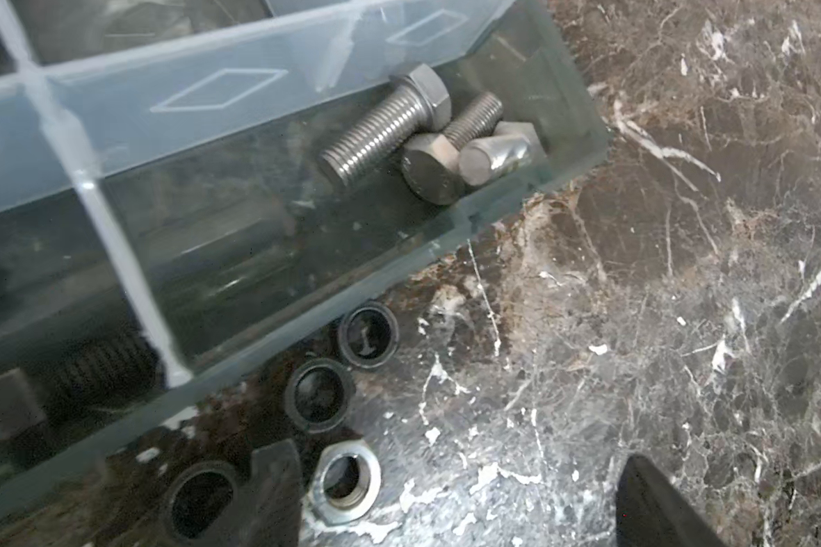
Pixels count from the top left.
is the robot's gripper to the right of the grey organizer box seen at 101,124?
yes
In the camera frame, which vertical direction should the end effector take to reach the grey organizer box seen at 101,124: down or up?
up
